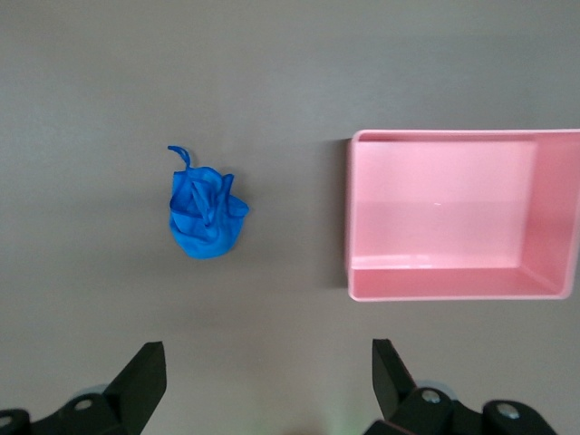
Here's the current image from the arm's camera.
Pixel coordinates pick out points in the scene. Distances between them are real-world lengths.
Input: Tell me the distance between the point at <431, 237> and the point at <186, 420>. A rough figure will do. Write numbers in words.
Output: Fifty-seven centimetres.
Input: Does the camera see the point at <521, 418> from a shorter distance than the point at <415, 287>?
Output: Yes.
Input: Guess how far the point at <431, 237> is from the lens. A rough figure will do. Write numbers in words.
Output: Fifty-eight centimetres.
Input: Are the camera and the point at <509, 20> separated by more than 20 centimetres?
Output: Yes.
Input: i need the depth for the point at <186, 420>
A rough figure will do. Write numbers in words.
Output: Sixty-seven centimetres.
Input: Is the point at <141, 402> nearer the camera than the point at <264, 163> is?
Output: Yes.
